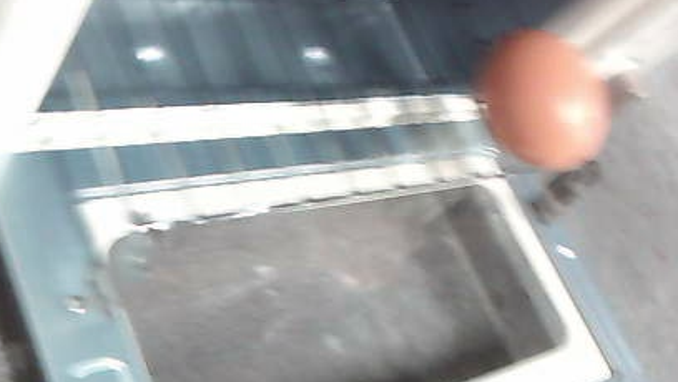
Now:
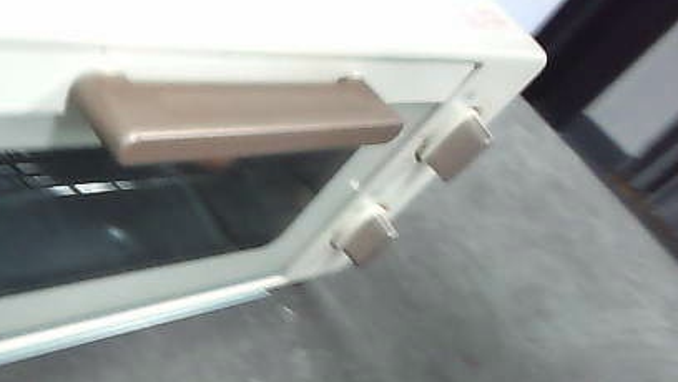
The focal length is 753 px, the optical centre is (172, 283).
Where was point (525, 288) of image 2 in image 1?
out of view
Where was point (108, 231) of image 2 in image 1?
[304, 51]
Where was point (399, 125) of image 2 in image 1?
out of view
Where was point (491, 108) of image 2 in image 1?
out of view
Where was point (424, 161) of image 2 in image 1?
out of view
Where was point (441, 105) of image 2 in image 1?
out of view
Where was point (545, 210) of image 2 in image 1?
out of view
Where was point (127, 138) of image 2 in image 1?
out of view
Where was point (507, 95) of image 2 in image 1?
out of view
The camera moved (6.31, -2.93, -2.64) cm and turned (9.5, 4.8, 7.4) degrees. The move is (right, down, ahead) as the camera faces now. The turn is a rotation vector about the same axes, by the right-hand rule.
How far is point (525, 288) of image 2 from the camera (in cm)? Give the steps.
Match in image 1: out of view, so can't triangulate
Estimated depth ≈ 66.4 cm
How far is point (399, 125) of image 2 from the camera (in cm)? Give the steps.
Match in image 1: out of view, so can't triangulate
Estimated depth ≈ 28.7 cm
